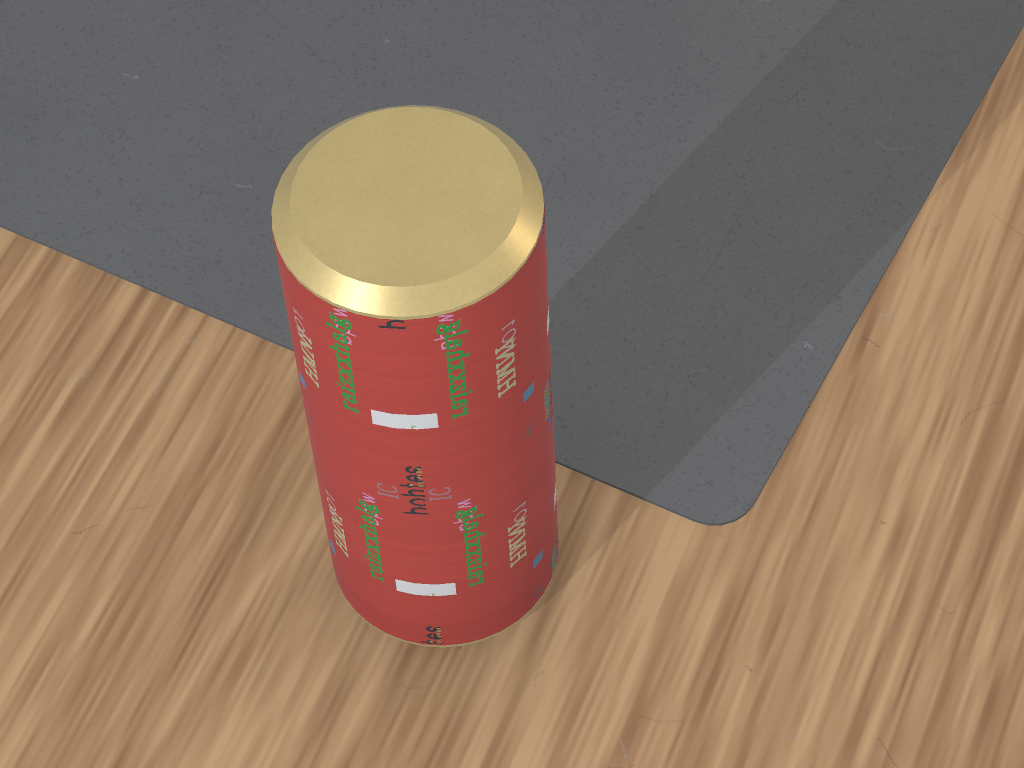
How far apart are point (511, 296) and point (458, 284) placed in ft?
0.045

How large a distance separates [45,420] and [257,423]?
2.08 inches

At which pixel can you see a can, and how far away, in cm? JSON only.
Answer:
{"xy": [425, 367], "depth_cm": 48.4}

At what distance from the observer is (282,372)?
2.051ft

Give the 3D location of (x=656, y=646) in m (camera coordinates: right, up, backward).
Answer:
(0.033, -0.060, -0.576)

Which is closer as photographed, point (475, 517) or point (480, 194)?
point (480, 194)

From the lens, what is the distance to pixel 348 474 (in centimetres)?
52.5

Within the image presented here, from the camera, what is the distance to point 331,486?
1.764ft

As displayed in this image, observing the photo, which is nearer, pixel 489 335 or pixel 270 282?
pixel 489 335

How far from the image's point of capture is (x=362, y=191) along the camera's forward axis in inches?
19.04

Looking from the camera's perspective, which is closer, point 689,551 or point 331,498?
point 331,498

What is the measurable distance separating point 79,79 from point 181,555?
15.7 cm

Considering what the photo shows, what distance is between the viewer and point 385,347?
1.572ft

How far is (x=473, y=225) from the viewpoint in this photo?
0.478m

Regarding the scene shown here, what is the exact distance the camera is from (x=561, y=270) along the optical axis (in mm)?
639

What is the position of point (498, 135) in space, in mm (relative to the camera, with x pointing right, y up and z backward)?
(-3, 49, -492)

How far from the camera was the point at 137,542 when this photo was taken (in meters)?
0.598

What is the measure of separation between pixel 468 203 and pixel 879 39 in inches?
9.26
